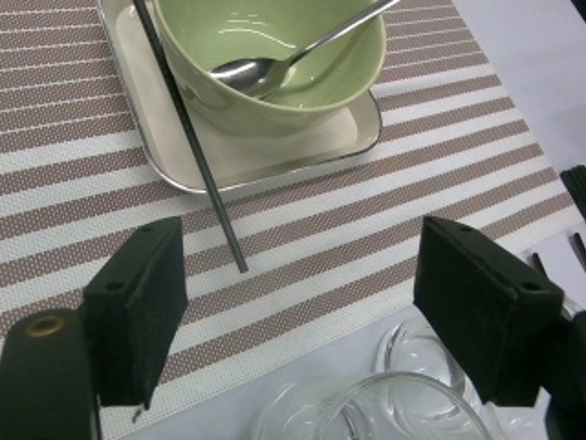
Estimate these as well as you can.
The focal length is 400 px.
From the camera's viewpoint, the farther of the square metal tray at pixel 151,101 and the surface at 425,257 is the square metal tray at pixel 151,101.
A string stretched from the surface at 444,94 to the square metal tray at pixel 151,101 would measure 23 cm.
From where the picture was taken, the surface at 444,94 is about 32 cm away.
The camera's distance to the surface at 260,65 comes out to 22 cm.
Looking at the surface at 511,92 and the surface at 68,94, what sits nearer the lens is the surface at 68,94.
The surface at 564,255 and the surface at 337,19 differ in depth, and the closer of them is the surface at 337,19.
The surface at 68,94 and the surface at 564,255 sit about 36 cm from each other.
Going straight from the surface at 260,65 to the surface at 425,257 covers 16 cm.
